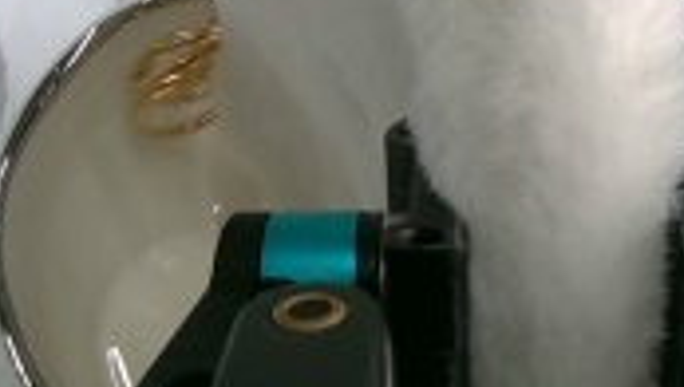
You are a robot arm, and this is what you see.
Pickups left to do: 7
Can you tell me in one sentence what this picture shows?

A mostly black gripper is seen close up beside some white fluffy material, with a pale round container holding or reflecting some shiny metallic loops behind it.

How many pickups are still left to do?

There are 7 pickups left to do.

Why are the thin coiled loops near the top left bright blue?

Those loops aren't blue; they are gold-coloured.

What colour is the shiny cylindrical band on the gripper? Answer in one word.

Teal

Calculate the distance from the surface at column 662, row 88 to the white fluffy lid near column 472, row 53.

About 2.1 cm

